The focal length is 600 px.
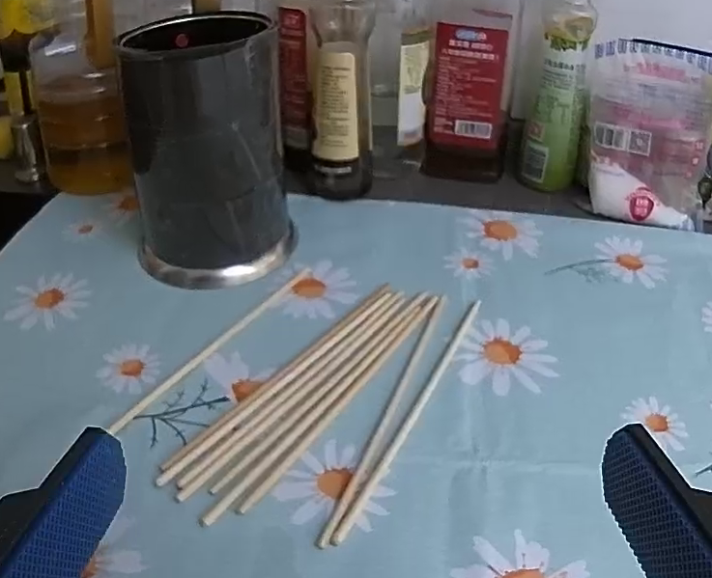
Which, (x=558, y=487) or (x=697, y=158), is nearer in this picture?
(x=558, y=487)

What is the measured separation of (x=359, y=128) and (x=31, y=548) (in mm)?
420

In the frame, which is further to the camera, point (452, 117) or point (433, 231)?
point (452, 117)

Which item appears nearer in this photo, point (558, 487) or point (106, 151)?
point (558, 487)

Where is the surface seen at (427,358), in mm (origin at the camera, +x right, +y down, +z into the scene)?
(42, 41, 347)

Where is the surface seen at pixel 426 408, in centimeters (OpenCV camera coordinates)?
(3.8, 6.5, 31.6)

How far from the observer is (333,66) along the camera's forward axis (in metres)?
0.42

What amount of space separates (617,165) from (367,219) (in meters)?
0.21

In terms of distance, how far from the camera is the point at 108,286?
0.39 m

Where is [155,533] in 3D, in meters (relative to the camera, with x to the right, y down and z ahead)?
(-0.093, 0.114, 0.249)

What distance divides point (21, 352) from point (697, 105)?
0.53 meters

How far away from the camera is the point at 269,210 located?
0.40 m

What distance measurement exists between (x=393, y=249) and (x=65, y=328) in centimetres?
23.8

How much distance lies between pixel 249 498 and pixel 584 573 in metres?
0.16

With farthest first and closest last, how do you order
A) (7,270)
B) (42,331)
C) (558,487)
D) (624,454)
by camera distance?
(7,270), (42,331), (558,487), (624,454)

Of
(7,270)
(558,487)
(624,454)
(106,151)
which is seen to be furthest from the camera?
(106,151)

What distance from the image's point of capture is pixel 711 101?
15.89 inches

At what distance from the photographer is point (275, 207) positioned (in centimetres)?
40.4

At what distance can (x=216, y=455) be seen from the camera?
28.5 cm

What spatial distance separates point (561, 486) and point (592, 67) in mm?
336

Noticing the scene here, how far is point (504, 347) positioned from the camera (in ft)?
1.16

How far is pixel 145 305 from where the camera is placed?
0.38 m

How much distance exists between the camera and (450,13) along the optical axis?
1.433 feet
